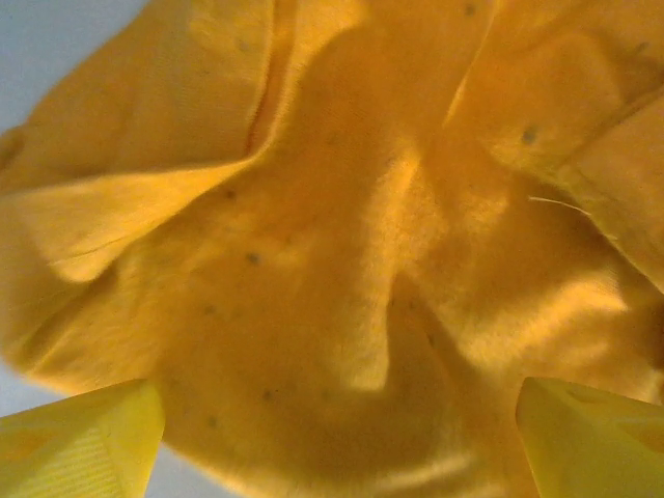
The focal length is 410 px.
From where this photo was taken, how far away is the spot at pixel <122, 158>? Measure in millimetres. 95
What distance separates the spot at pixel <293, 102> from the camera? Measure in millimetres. 100
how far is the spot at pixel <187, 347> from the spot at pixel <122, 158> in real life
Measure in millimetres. 48
